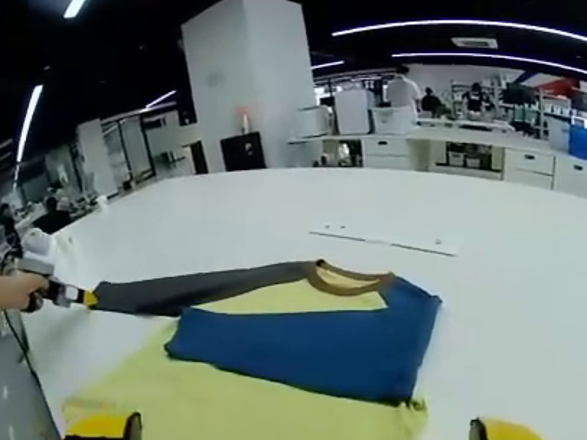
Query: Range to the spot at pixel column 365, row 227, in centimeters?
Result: Roughly 63.2 centimeters.
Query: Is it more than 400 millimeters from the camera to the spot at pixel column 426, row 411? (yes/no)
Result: no
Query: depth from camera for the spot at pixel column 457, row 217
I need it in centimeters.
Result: Depth: 62.2 centimeters.
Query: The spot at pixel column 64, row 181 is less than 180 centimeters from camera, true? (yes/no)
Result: no
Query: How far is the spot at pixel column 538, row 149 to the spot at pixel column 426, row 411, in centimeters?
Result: It comes to 242.6 centimeters.
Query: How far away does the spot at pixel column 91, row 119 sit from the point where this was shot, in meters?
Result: I'd estimate 4.573 meters.
